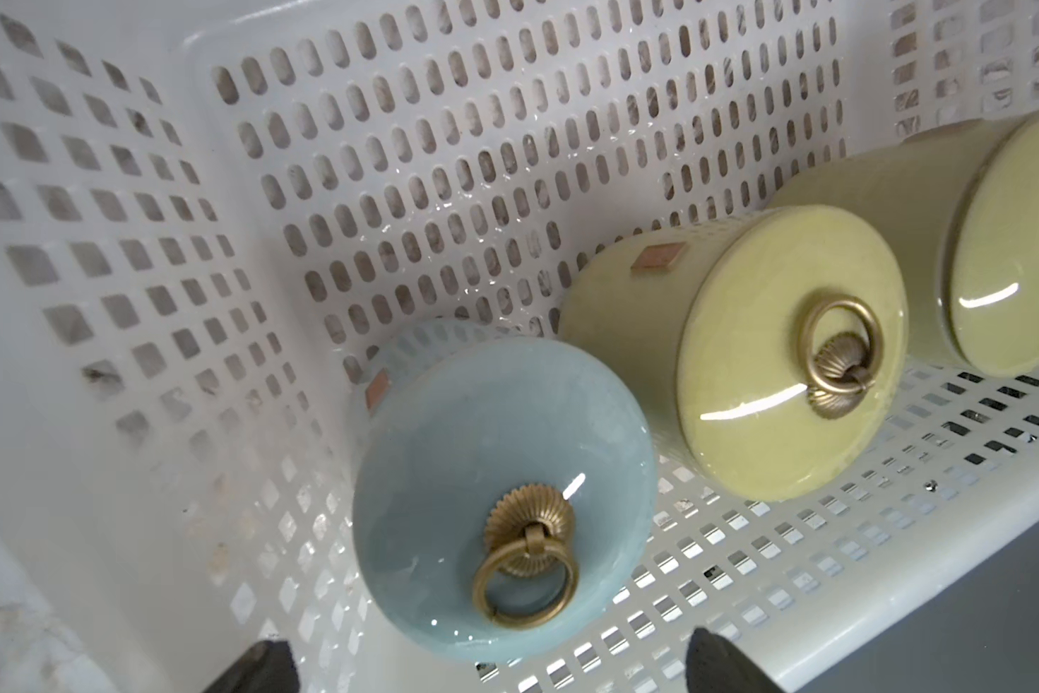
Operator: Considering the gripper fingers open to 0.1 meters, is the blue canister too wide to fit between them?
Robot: Nope.
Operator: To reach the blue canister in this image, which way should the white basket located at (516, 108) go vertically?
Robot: Down.
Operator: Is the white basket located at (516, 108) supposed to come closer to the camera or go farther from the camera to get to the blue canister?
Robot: Closer.
